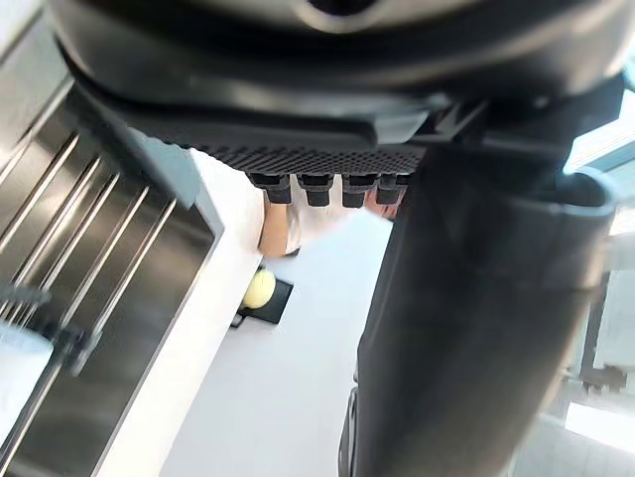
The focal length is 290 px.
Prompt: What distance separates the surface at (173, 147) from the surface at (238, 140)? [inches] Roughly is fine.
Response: 9

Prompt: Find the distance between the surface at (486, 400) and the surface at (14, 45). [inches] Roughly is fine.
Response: 7

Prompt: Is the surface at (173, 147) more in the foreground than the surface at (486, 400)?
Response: No.

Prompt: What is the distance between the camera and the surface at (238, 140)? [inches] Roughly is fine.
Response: 2

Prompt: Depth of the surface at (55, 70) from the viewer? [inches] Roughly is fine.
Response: 5

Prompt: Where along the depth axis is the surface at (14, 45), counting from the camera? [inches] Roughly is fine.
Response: 4

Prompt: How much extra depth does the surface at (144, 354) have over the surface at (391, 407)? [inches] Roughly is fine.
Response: 13

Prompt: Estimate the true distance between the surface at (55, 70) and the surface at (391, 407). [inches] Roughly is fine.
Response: 7

